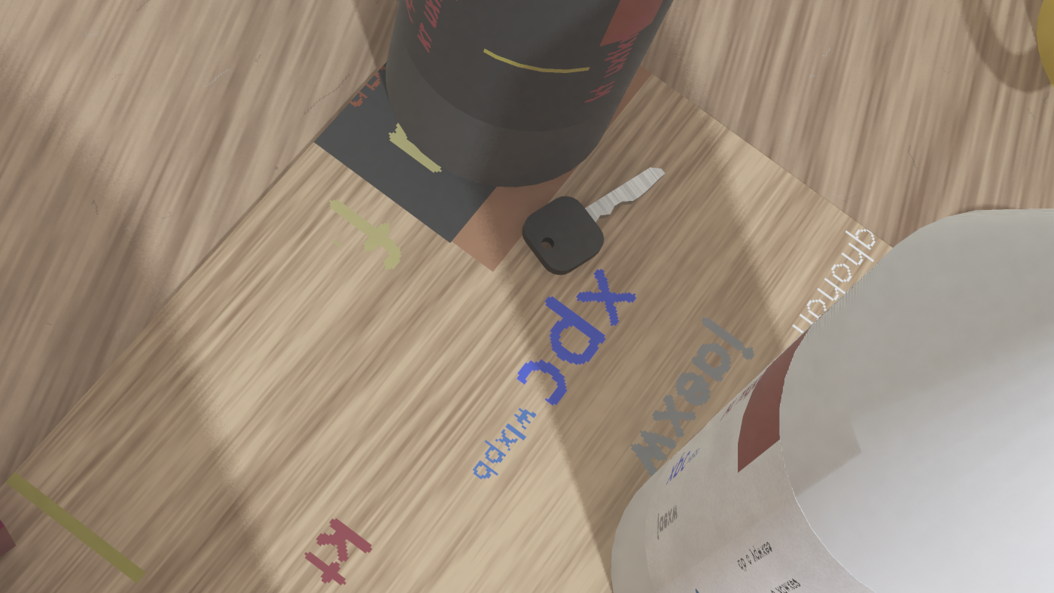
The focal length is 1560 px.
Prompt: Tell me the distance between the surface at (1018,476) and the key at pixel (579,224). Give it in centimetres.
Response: 24.5

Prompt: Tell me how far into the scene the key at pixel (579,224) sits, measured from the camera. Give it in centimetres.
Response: 49.5

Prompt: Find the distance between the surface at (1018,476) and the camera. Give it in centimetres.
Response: 26.6

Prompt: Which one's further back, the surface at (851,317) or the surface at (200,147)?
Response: surface at (200,147)

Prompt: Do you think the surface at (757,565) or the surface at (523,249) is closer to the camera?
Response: surface at (757,565)

